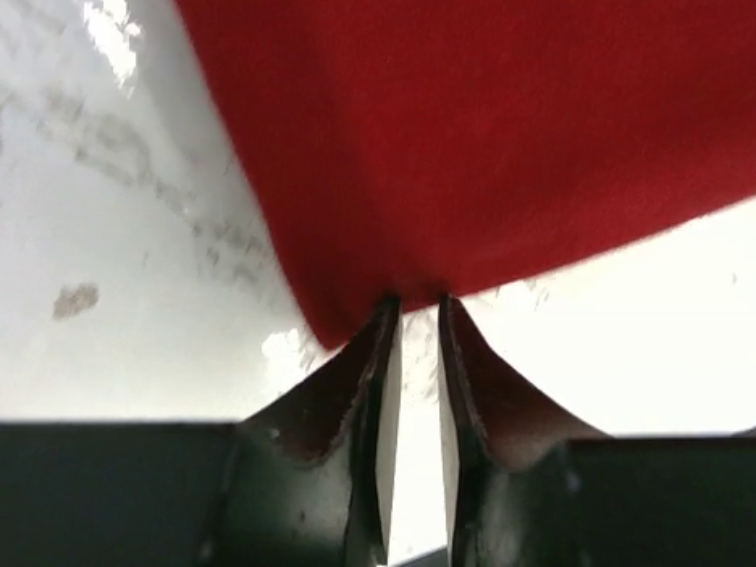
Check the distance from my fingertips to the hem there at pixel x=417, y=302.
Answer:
0.004 m
